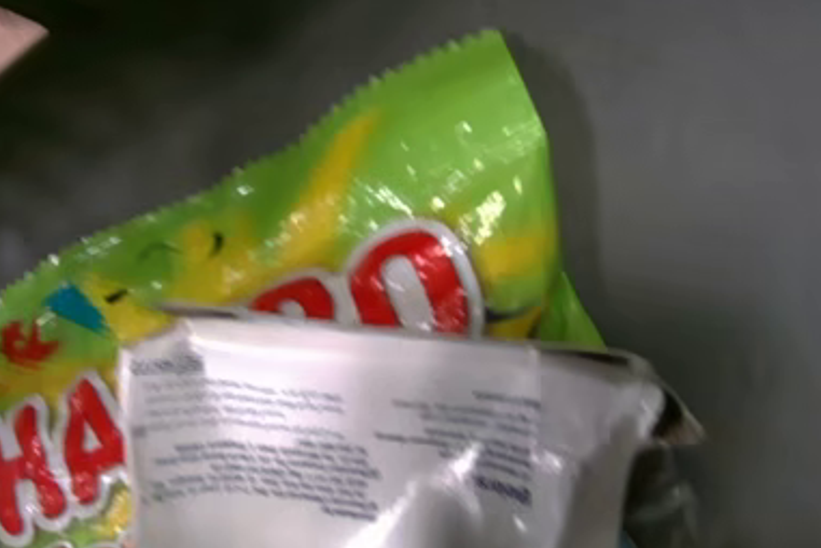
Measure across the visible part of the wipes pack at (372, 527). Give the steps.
Actual size ≈ 7.5 cm
Edge pixels: (134, 527), (619, 527)
Size in pixels = 619 − 134 = 485 px
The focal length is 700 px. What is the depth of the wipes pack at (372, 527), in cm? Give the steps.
Depth = focal length × actual size / size in pixels = 700 × 7.5 / 485 = 10.8 cm
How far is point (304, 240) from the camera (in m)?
0.123
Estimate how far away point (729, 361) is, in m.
0.130
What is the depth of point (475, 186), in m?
0.116
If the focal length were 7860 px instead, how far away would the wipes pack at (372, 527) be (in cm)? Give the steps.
Depth = focal length × actual size / size in pixels = 7860 × 7.5 / 485 = 121.5 cm
